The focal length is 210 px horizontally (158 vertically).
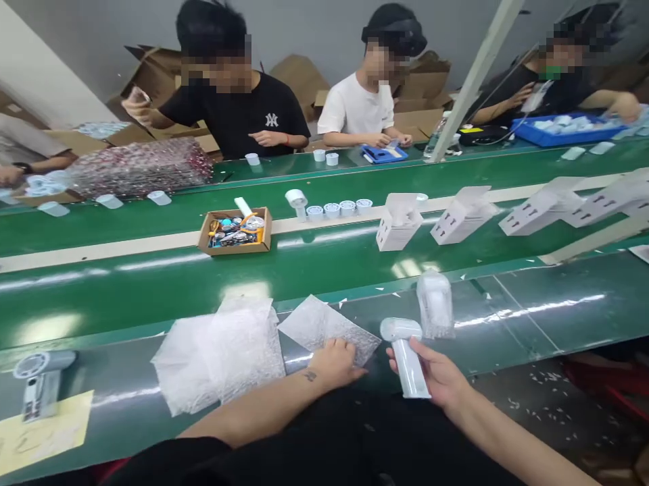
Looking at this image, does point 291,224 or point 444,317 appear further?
point 291,224

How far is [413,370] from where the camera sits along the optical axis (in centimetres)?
34.6

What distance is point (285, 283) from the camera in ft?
2.44

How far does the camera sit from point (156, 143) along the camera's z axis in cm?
96.8

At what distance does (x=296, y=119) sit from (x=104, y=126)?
1922mm

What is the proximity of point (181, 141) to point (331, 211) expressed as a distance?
31.90 inches

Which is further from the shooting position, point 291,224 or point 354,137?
point 354,137

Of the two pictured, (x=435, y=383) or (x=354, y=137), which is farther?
(x=354, y=137)

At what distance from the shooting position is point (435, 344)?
1.634 feet

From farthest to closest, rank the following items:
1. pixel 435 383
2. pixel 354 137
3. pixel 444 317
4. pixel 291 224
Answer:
1. pixel 354 137
2. pixel 291 224
3. pixel 444 317
4. pixel 435 383

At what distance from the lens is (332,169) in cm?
102.1

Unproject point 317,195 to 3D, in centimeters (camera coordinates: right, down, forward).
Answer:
(-4.2, -37.3, 126.0)

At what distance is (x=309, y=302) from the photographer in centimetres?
53.6

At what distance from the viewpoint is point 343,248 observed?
2.388 ft

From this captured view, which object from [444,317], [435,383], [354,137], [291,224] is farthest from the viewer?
[354,137]

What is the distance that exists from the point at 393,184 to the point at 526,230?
2.343 ft

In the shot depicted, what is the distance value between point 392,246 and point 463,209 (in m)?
0.22

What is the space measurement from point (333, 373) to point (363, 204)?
63.9 centimetres

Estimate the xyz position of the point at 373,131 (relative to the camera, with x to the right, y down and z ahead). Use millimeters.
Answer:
(277, -832, 1185)

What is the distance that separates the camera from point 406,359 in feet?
1.18

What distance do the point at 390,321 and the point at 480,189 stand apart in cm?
46.4

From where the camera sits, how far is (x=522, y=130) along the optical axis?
1033mm

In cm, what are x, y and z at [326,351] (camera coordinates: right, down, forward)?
(0.4, 28.9, 43.4)
